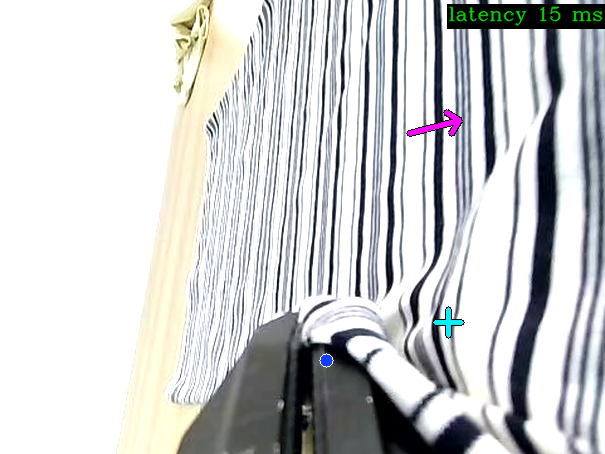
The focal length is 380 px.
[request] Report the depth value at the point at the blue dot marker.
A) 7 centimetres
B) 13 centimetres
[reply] A) 7 centimetres
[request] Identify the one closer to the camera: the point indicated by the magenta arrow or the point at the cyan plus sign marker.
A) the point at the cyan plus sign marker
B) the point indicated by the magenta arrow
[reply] A) the point at the cyan plus sign marker
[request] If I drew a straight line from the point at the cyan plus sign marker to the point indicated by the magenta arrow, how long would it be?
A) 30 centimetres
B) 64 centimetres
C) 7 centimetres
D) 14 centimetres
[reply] C) 7 centimetres
